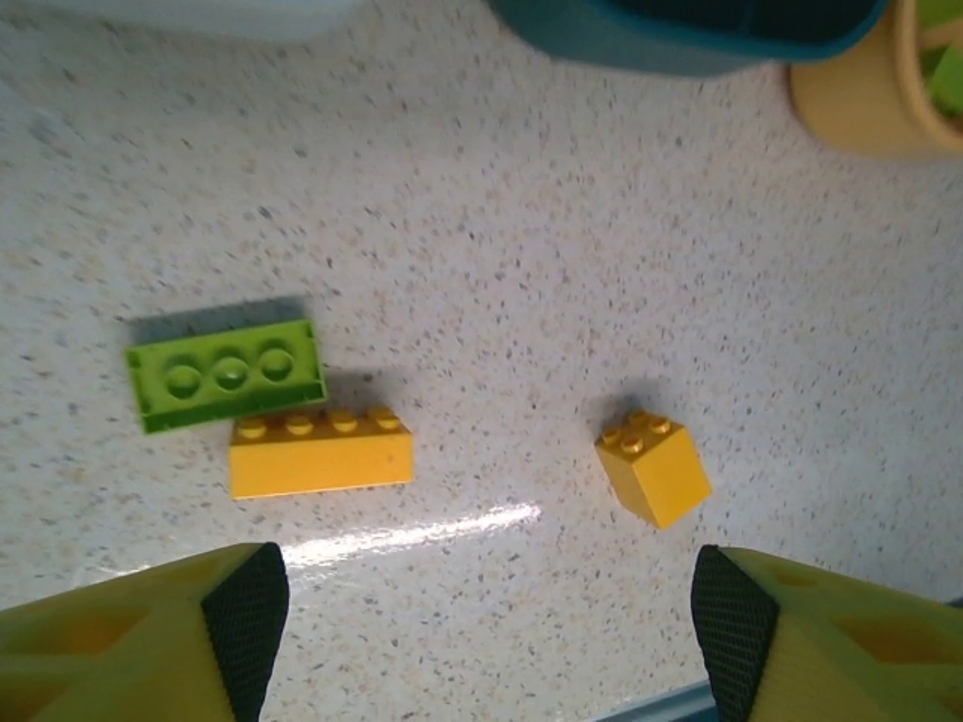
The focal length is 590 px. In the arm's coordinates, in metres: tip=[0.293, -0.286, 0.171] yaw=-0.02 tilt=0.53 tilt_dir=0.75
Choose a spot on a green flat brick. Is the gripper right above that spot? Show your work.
Green flat brick: at (226, 372)
Where the gripper would land: (353, 416)
Offset right in the picture ≈ -0.043 m
Offset up in the picture ≈ 0.016 m
Picture right, in the arm's axes = (cos(yaw), sin(yaw)) = (cos(-0.02), sin(-0.02)) = (1.000, -0.020)
Picture up, in the arm's axes = (-sin(yaw), cos(yaw)) = (0.020, 1.000)
Move = offset right × picture right + offset up × picture up = -0.043 × (1.000, -0.020) + 0.016 × (0.020, 1.000) = (-0.043, 0.017) m
Target = tip + move = (0.293, -0.286) + (-0.043, 0.017) = (0.250, -0.269) m
Distance to move = √((-0.043)² + 0.017²) = 0.046 m
Lined up (within 0.02 m)? 0.046 ≥ 0.02, so no
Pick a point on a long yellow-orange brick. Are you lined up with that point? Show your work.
Long yellow-orange brick: at (319, 453)
Where the gripper would land: (353, 416)
Offset right in the picture ≈ -0.013 m
Offset up in the picture ≈ -0.011 m
Picture right, in the arm's axes = (cos(yaw), sin(yaw)) = (cos(-0.02), sin(-0.02)) = (1.000, -0.020)
Picture up, in the arm's axes = (-sin(yaw), cos(yaw)) = (0.020, 1.000)
Move = offset right × picture right + offset up × picture up = -0.013 × (1.000, -0.020) + (-0.011) × (0.020, 1.000) = (-0.013, -0.011) m
Target = tip + move = (0.293, -0.286) + (-0.013, -0.011) = (0.280, -0.297) m
Distance to move = √((-0.013)² + (-0.011)²) = 0.017 m
Lined up (within 0.02 m)? 0.017 < 0.02, so yes
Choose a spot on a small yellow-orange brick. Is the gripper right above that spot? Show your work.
Small yellow-orange brick: at (652, 468)
Where the gripper would land: (353, 416)
Offset right in the picture ≈ 0.127 m
Offset up in the picture ≈ -0.031 m
Picture right, in the arm's axes = (cos(yaw), sin(yaw)) = (cos(-0.02), sin(-0.02)) = (1.000, -0.020)
Picture up, in the arm's axes = (-sin(yaw), cos(yaw)) = (0.020, 1.000)
Move = offset right × picture right + offset up × picture up = 0.127 × (1.000, -0.020) + (-0.031) × (0.020, 1.000) = (0.126, -0.034) m
Target = tip + move = (0.293, -0.286) + (0.126, -0.034) = (0.419, -0.320) m
Distance to move = √(0.126² + (-0.034)²) = 0.131 m
Lined up (within 0.02 m)? 0.131 ≥ 0.02, so no
